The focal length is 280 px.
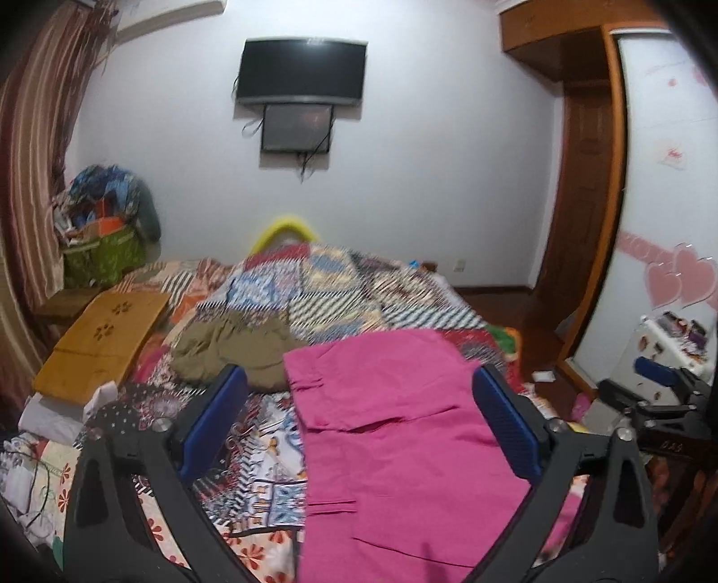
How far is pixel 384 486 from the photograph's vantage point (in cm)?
21.9

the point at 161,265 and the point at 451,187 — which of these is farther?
the point at 451,187

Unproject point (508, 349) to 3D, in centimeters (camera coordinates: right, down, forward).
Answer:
(34.1, 14.0, 56.3)

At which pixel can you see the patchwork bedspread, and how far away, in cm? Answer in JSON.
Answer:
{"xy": [323, 292], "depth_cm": 76.1}

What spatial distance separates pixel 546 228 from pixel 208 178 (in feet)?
8.56

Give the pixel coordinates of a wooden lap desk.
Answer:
(103, 340)

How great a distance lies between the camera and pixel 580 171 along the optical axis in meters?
1.49

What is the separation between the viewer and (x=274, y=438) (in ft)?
0.99

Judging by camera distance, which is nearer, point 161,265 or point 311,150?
point 161,265

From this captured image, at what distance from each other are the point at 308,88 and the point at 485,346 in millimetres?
1515

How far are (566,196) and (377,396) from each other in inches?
90.32

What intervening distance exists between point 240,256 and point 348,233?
71.2 centimetres

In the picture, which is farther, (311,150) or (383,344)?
(311,150)

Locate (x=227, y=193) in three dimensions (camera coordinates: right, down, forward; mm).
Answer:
(-793, -574, 1442)

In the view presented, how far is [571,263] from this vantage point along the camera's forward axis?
170.6 cm

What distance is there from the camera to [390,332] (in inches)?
20.05

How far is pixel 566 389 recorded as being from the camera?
1085 millimetres

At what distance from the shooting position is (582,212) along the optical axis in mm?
1539

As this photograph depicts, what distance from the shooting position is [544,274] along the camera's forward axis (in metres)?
2.02
